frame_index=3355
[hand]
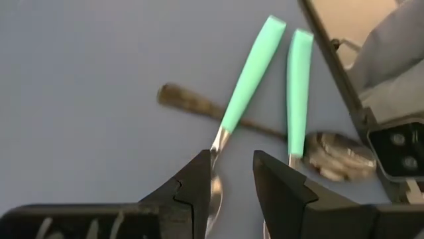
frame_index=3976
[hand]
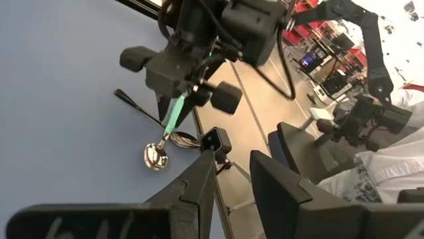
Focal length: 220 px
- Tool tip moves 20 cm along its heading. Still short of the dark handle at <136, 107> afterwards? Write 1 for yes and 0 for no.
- 1
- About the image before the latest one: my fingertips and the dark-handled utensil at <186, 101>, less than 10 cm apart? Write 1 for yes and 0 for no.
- 1
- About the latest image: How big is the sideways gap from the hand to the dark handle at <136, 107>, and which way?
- In the left-right direction, the dark handle at <136, 107> is displaced from the claw by 14 cm to the left.
